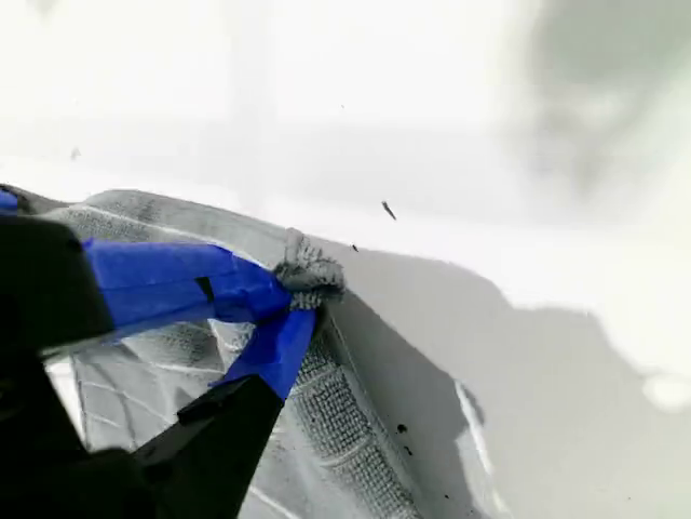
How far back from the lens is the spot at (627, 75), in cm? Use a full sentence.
The range from the camera to the spot at (627, 75) is 13.3 cm.

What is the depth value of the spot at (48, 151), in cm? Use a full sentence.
The spot at (48, 151) has a depth from the camera of 31.3 cm.

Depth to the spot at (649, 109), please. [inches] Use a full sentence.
The distance from the camera to the spot at (649, 109) is 5.1 in.

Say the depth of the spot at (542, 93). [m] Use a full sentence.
Along the camera's viewing axis, the spot at (542, 93) is 0.145 m out.

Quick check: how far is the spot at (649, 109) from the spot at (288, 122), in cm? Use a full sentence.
A straight line from the spot at (649, 109) to the spot at (288, 122) would be 13.0 cm long.

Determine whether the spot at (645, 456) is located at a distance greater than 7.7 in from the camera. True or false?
false

